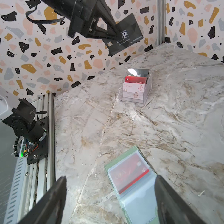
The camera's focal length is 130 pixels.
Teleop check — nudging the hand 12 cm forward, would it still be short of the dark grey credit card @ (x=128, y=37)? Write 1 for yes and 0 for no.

1

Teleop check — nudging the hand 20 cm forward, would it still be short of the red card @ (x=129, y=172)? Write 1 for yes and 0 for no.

0

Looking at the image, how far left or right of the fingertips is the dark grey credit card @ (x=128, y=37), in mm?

Right: 42 mm

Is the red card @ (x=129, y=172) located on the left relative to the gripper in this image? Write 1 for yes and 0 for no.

0

